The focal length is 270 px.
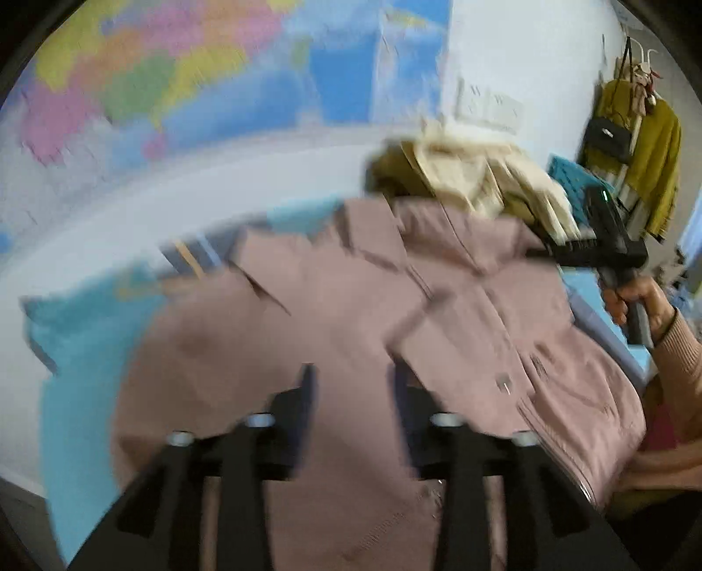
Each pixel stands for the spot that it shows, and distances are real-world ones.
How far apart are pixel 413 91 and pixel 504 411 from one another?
422 millimetres

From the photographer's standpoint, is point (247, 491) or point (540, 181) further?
point (540, 181)

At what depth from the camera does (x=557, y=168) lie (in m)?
0.62

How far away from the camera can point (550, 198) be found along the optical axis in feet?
1.07

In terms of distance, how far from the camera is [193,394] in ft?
0.56

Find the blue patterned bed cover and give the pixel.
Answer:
(83, 351)

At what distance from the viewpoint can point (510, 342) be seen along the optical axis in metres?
0.24

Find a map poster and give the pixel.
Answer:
[197, 74]

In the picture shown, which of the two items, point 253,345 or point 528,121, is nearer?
point 253,345

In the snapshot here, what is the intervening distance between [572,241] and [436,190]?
0.19m

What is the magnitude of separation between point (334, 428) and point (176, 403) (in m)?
0.12

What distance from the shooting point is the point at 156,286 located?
282mm

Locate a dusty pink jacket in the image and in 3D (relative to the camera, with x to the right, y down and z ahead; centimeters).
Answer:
[351,298], at (0.1, 0.0, 27.6)

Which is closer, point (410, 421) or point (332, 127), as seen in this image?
point (410, 421)

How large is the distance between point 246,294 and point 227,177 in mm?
150

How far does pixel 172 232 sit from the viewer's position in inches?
10.89

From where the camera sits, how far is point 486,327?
0.808 ft

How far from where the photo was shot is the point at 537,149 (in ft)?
1.75

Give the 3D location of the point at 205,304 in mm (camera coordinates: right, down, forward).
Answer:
(-137, 5, 227)

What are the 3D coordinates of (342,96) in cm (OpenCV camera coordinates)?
(-1.1, -25.7, 27.2)
